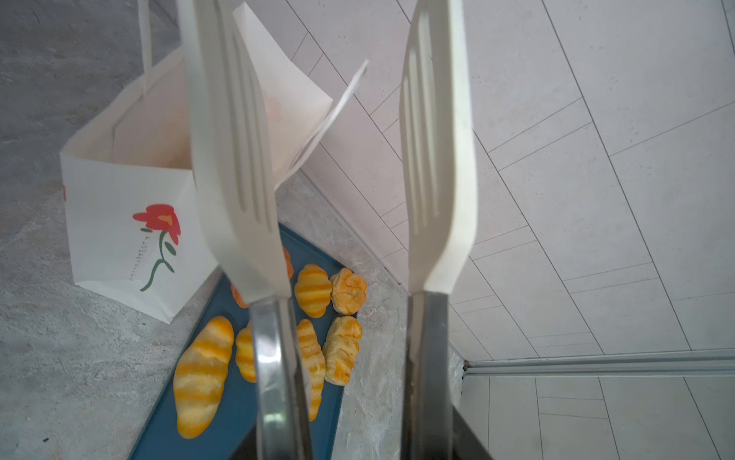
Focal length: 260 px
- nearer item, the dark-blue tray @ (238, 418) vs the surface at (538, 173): the dark-blue tray @ (238, 418)
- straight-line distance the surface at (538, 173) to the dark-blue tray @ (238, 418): 58 cm
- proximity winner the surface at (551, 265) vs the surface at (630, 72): the surface at (630, 72)
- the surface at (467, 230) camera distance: 6 cm
